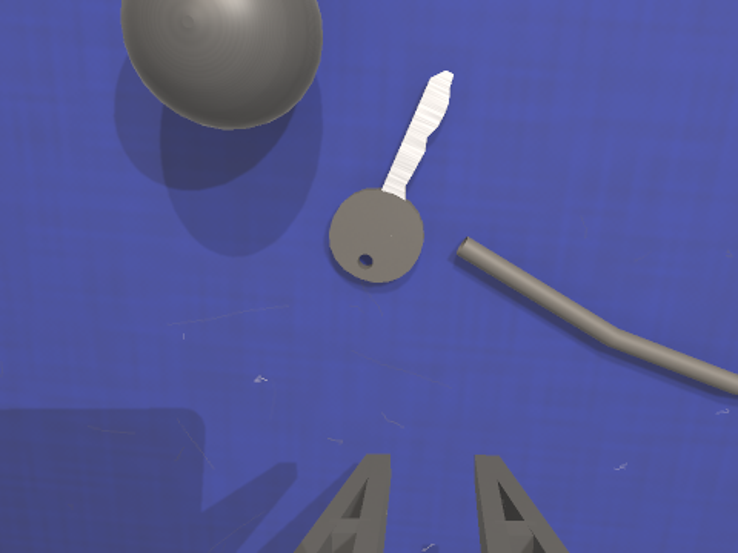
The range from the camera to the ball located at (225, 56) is 11.6 cm.
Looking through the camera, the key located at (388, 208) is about 15.5 cm away.
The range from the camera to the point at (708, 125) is 14.4 cm.
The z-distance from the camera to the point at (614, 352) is 16.3 cm.
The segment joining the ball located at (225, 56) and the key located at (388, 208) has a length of 5.5 cm.
